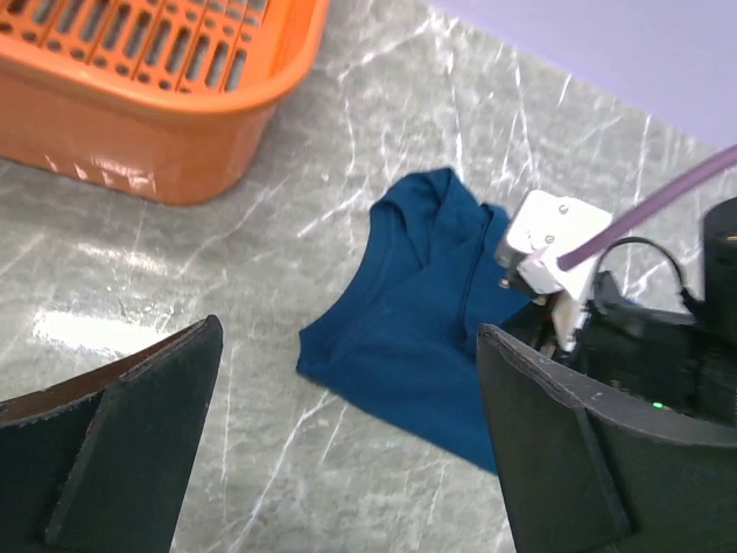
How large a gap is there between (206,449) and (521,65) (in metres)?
0.559

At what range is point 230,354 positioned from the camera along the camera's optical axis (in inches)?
13.61

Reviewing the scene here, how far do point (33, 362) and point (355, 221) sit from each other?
0.871 ft

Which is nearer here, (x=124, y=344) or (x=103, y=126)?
(x=103, y=126)

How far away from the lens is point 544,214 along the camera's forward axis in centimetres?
23.4

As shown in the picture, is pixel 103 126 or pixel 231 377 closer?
pixel 103 126

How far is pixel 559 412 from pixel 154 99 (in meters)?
0.202

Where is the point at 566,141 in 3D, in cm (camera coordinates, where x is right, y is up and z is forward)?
(24.7, 16.8, 56.9)

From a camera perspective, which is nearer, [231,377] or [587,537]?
[587,537]

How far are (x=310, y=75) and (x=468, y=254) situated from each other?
233mm

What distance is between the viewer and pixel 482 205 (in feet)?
1.510

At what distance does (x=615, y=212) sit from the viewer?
56.8 centimetres

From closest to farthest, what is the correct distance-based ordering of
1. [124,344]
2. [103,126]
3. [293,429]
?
[103,126]
[124,344]
[293,429]

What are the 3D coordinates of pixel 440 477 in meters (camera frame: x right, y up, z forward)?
(0.061, -0.170, 0.384)

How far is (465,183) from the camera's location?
48.5 cm

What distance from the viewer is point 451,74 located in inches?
20.59

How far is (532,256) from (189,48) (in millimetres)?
334

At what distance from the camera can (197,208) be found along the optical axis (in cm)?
36.6

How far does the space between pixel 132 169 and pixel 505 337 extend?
26.4 centimetres

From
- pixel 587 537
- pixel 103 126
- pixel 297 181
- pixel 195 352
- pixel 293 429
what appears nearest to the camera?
pixel 587 537

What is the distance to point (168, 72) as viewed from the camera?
14.85 inches

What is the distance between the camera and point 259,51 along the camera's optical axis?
407 mm

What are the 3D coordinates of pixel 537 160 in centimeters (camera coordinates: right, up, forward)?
(19.9, 13.7, 53.9)
